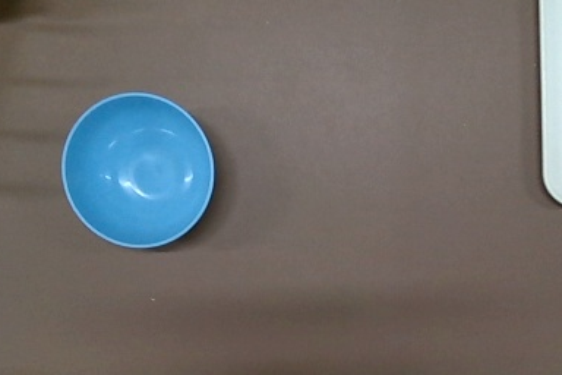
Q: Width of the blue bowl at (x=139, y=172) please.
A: Around 132 millimetres across.
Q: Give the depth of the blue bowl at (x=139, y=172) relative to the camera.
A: Roughly 533 millimetres from the viewpoint.
